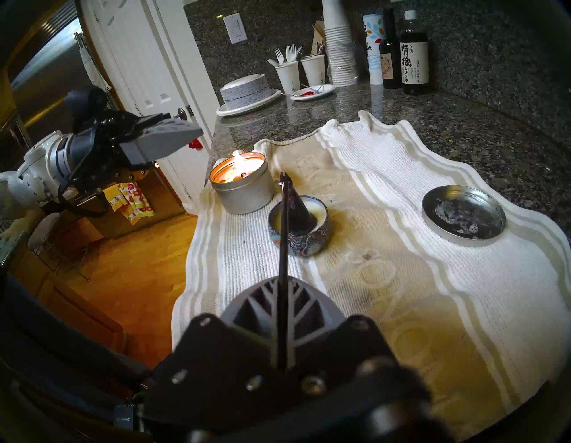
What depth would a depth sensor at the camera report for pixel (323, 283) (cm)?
about 18.1 cm
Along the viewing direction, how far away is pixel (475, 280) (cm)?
about 14.7 cm
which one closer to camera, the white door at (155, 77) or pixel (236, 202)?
pixel (236, 202)
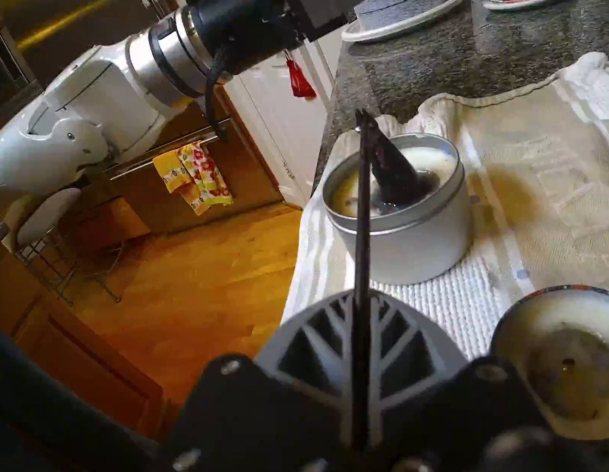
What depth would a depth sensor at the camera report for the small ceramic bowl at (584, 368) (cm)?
about 10.9 cm
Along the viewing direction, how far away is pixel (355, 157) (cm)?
about 22.9 cm
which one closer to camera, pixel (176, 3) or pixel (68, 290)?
pixel (176, 3)
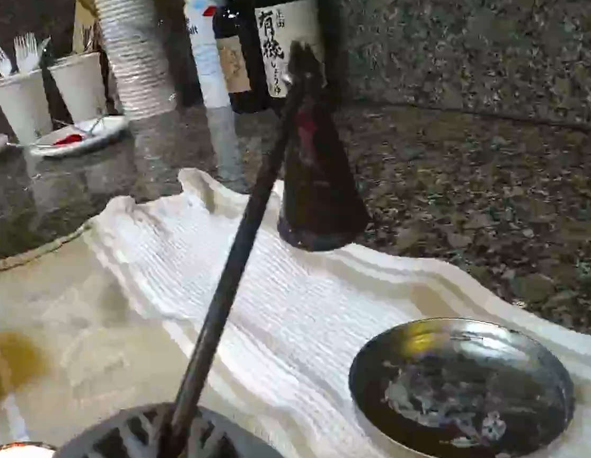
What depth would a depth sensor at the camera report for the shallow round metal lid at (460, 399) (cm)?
about 20.5 cm
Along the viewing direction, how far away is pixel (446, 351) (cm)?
about 23.1 cm
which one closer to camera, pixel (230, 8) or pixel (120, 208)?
pixel (120, 208)
